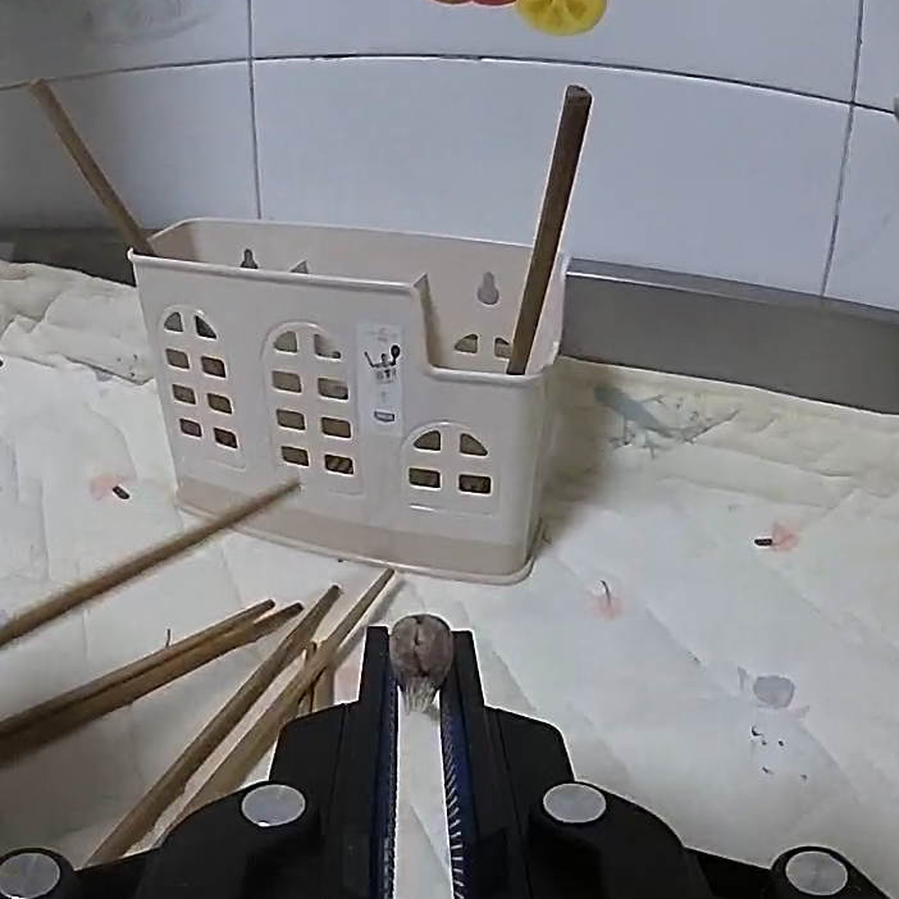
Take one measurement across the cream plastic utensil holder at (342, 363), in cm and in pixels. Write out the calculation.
Real span ≈ 15.3 cm
Edges: (321, 550), (354, 230)
Apparent span = √((354 − 321)² + (550 − 230)²) = 322 px
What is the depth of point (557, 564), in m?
0.38
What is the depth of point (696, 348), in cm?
39.6
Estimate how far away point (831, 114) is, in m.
0.33
